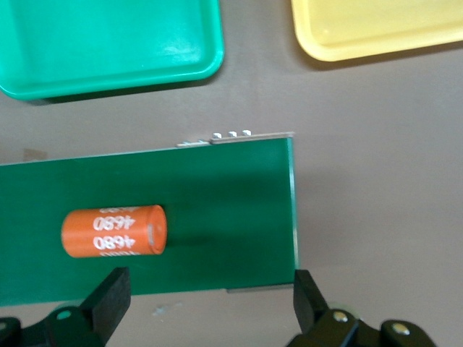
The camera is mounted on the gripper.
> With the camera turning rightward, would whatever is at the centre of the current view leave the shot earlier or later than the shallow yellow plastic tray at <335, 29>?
Earlier.
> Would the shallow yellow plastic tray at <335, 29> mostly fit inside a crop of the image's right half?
Yes.
